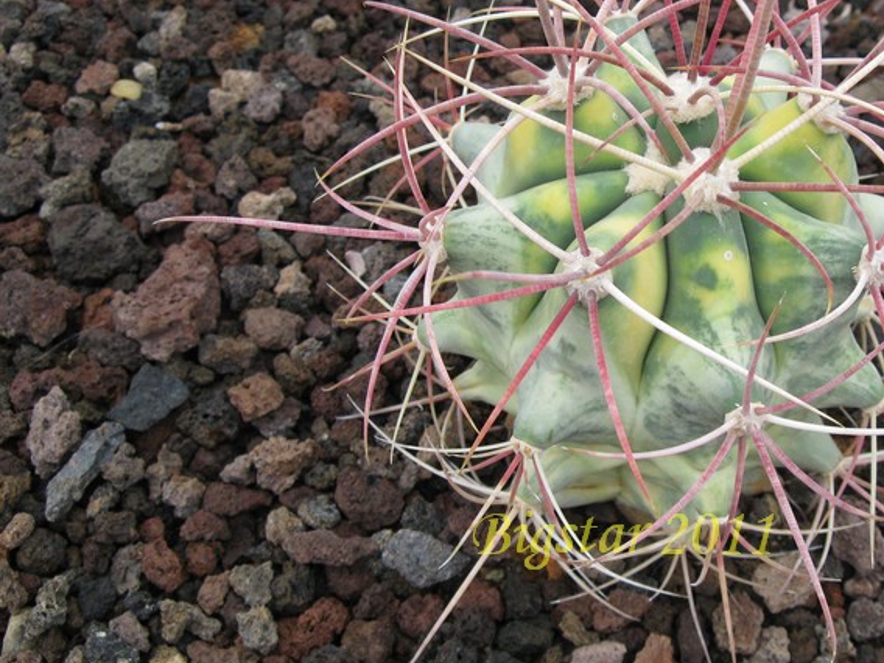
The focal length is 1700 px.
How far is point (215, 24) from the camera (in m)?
0.467
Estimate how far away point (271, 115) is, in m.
0.451
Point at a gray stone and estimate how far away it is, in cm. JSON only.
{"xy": [81, 469], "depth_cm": 38.4}
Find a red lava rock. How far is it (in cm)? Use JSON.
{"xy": [173, 302], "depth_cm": 40.8}
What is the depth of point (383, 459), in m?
0.394
